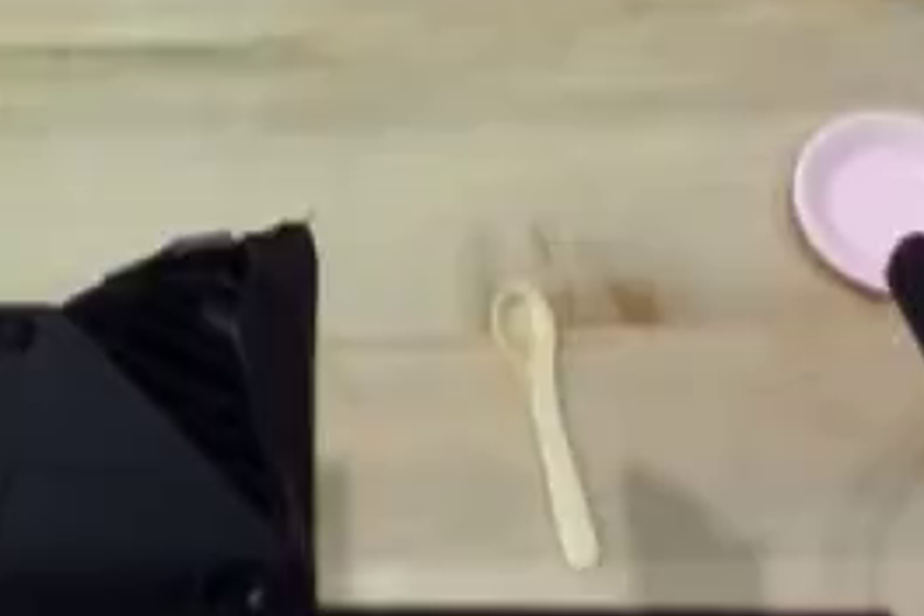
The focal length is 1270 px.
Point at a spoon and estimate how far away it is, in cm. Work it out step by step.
Pixel: (526, 334)
Edges: (511, 283), (597, 557)
Apparent size = sqrt((597 - 511)^2 + (557 - 283)^2) = 287 px
Physical size: about 10.9 cm
Depth = focal length * physical size / apparent size = 1270 * 10.9 / 287 = 48.2 cm
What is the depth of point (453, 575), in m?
0.474
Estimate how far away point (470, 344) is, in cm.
50.7
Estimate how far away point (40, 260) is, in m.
0.528
